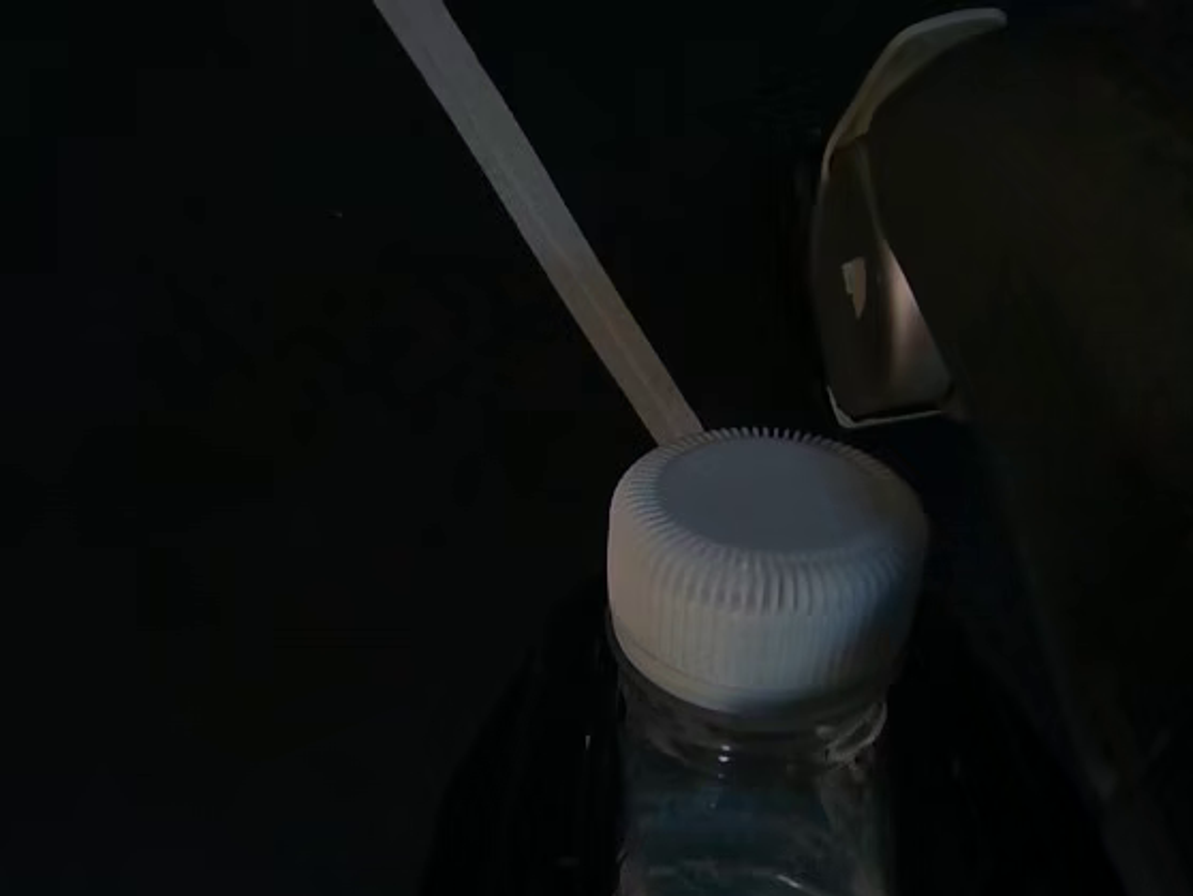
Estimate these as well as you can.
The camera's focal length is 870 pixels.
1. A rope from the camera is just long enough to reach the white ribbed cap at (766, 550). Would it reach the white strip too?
no
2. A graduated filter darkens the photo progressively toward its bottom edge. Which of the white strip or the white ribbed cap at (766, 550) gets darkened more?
the white ribbed cap
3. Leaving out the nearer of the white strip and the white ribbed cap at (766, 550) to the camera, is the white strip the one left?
yes
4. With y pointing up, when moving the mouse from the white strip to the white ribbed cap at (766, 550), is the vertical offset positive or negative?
negative
